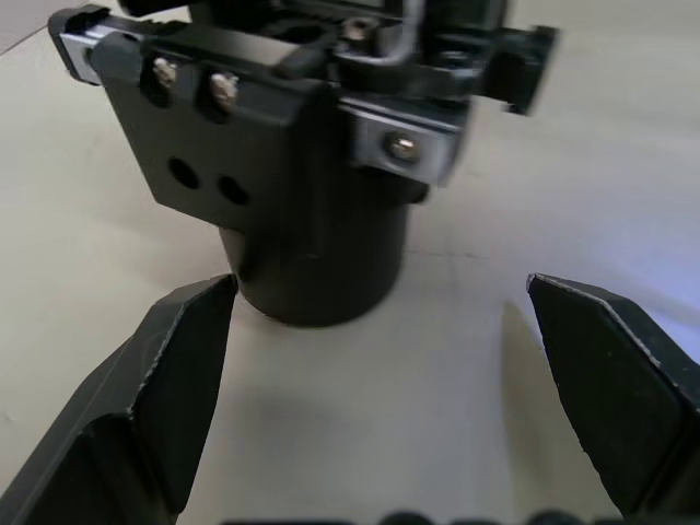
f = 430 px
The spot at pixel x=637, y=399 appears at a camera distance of 6.4 cm.
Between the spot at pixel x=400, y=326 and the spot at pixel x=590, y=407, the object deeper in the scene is the spot at pixel x=400, y=326.
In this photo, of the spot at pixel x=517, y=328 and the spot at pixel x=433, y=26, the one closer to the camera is the spot at pixel x=433, y=26.
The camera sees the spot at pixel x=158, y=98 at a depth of 6.7 cm.
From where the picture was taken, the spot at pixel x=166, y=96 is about 6.7 cm away.
